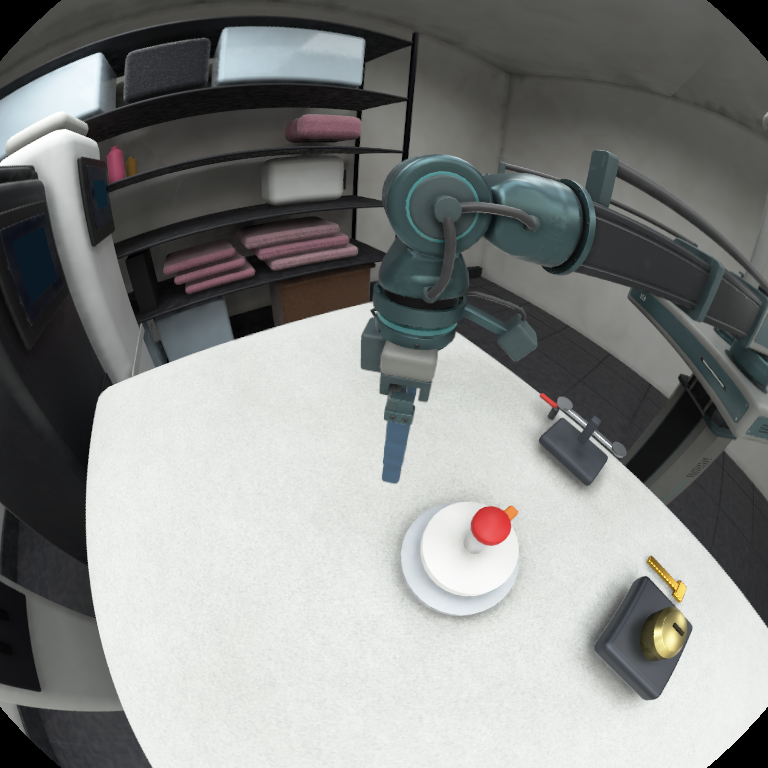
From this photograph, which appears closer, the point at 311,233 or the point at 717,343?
the point at 717,343

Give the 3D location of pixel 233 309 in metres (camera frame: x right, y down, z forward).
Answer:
(-1.222, -0.605, 2.199)

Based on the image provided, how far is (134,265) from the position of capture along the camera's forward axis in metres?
1.096

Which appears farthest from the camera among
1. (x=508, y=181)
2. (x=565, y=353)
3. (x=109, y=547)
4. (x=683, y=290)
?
(x=565, y=353)

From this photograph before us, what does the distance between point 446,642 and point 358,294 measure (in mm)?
2052

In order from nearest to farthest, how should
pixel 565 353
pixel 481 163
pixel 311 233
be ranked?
pixel 311 233 < pixel 565 353 < pixel 481 163

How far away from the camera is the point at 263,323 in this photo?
2299 millimetres

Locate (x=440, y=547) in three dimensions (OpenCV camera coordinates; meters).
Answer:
(0.063, 0.183, 0.301)

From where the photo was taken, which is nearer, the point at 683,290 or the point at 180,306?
the point at 683,290

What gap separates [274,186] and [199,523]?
1.752m

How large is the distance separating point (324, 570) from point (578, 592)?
35.9 centimetres

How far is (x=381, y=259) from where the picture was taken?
192.2cm

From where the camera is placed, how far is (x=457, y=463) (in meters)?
0.471

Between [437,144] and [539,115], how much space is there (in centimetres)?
126.7

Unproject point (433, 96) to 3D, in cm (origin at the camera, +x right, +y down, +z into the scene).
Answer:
(44.8, -260.3, 183.2)

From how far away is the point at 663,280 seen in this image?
17.4cm

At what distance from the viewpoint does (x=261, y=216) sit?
132.1 centimetres

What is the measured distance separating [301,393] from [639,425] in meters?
2.438

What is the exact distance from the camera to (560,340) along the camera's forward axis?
2546 mm

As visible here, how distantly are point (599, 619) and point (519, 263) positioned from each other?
3545 mm

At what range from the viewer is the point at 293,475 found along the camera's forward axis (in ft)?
1.424

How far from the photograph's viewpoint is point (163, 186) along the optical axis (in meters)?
1.316

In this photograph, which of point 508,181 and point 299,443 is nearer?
point 508,181
